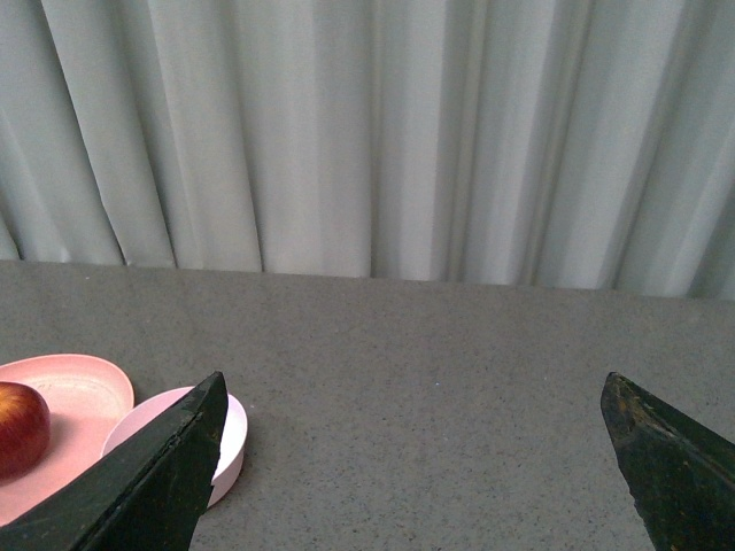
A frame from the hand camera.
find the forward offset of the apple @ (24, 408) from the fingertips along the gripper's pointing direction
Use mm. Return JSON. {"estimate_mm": 213}
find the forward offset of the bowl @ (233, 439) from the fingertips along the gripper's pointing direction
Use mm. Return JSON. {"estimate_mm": 215}
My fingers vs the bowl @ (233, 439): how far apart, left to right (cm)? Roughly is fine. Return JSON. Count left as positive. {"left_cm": 13}
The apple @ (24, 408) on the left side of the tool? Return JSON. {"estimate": true}
